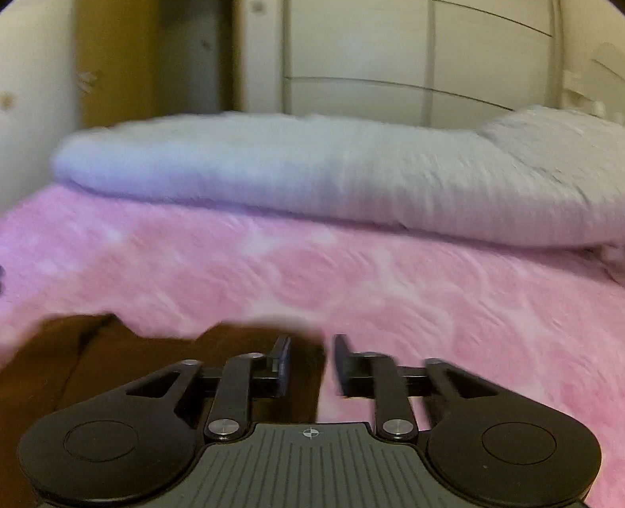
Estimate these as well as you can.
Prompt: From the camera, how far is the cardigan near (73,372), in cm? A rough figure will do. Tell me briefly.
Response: Roughly 20 cm from the viewpoint.

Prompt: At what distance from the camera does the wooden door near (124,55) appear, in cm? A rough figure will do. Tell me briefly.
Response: Depth: 120 cm.

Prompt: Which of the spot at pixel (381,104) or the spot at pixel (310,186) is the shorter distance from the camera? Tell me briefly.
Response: The spot at pixel (310,186), by the look of it.

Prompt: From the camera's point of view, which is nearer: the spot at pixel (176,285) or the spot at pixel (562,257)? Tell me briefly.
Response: The spot at pixel (176,285), I think.

